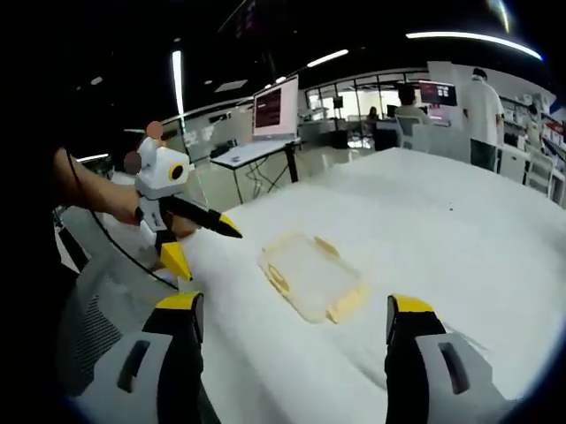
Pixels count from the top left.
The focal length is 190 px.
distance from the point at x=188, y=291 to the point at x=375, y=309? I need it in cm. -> 31.0 cm
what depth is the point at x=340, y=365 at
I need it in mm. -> 152 mm, roughly.
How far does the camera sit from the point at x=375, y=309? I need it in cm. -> Depth: 20.5 cm.
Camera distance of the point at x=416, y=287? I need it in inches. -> It's 8.3 in away.
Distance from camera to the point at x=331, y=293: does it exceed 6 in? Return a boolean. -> True
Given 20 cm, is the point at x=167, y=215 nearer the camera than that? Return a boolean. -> False
